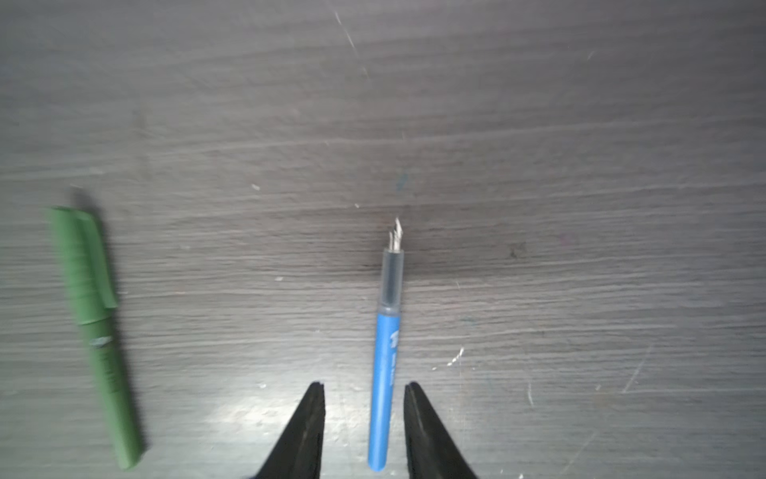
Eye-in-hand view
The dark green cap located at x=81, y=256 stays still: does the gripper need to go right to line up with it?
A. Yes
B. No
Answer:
B
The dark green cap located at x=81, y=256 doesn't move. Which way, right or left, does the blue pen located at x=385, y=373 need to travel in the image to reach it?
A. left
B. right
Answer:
A
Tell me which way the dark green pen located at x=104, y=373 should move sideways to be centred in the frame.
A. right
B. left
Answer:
A
